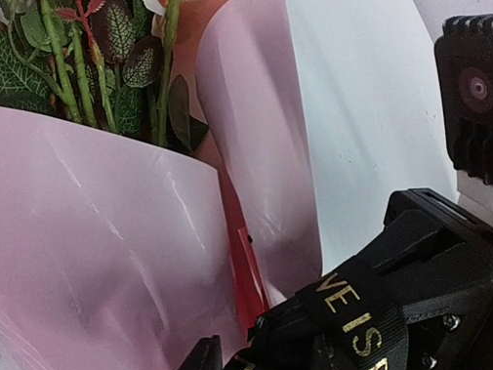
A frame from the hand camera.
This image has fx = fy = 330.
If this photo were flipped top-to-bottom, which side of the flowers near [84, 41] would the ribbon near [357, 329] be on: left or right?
Right
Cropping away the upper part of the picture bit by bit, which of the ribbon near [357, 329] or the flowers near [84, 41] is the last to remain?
The ribbon
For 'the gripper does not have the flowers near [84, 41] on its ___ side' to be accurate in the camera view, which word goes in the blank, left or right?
Right
